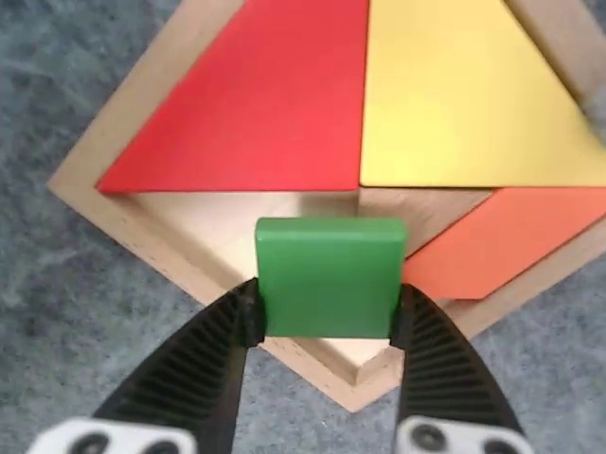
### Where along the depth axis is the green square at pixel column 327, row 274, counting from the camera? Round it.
10 cm

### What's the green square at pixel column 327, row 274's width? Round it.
4 cm

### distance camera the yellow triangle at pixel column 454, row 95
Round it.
10 cm

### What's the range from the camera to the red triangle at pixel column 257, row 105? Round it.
10 cm

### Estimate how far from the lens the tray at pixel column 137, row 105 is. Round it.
10 cm

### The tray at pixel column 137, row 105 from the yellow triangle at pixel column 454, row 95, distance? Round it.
7 cm

